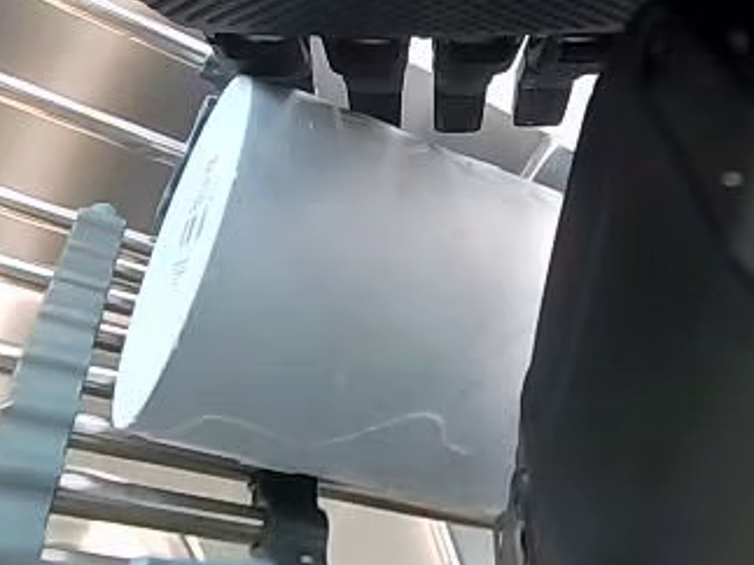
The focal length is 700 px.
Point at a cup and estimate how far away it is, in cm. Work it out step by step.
Location: (346, 304)
Endpoints: (302, 473), (390, 129)
Apparent size = √((390 − 302)² + (473 − 129)²) = 355 px
True size ≈ 5.6 cm
Depth = focal length × true size ÷ apparent size = 700 × 5.6 ÷ 355 = 11.0 cm
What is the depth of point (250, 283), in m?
0.101
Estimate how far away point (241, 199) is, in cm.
10.3
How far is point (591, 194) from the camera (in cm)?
6.3
